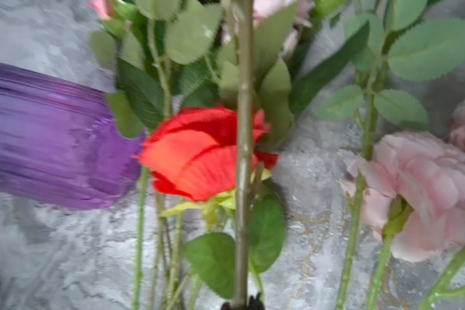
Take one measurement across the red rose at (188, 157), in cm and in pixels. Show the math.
True size ≈ 5.1 cm
Endpoints: (188, 109), (188, 198)
Size in the image = 198 - 109 = 89 px
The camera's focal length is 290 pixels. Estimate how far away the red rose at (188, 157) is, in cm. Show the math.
Depth = focal length · true size / size in the image = 290 · 5.1 / 89 = 16.6 cm
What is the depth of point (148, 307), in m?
0.255
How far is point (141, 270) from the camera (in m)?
0.263
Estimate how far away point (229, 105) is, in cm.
18.8
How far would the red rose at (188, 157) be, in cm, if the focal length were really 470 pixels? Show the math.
Depth = focal length · true size / size in the image = 470 · 5.1 / 89 = 26.9 cm
